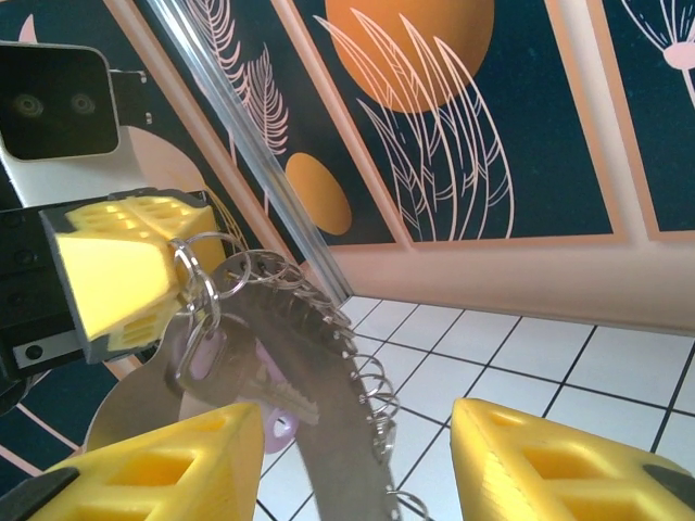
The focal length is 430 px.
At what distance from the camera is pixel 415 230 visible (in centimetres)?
69.2

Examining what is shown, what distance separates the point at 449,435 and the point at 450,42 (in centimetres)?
44.0

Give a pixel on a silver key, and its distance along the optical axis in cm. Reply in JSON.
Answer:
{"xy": [253, 373], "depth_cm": 12.3}

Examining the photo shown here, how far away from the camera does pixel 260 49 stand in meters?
0.678

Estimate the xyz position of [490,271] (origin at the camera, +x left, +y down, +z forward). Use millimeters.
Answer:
(-211, 10, 632)

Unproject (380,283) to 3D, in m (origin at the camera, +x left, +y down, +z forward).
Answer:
(-0.067, 0.038, 0.859)

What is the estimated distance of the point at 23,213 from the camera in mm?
166

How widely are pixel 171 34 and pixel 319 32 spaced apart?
1.133ft

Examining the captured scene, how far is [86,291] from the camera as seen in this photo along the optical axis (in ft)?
0.424

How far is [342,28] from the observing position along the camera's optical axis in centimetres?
54.7

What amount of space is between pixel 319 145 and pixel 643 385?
1.838 feet

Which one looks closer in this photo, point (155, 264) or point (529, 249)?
point (155, 264)

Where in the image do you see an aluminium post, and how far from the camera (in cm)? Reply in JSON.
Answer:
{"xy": [250, 140], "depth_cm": 83.1}

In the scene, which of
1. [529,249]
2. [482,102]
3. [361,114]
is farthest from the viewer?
[361,114]

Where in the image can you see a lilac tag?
(278, 420)

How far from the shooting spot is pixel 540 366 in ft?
1.679

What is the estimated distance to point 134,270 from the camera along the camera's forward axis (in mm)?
126

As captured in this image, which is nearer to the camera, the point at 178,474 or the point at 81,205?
the point at 178,474

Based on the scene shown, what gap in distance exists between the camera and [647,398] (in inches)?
16.25

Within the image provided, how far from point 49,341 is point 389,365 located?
533mm
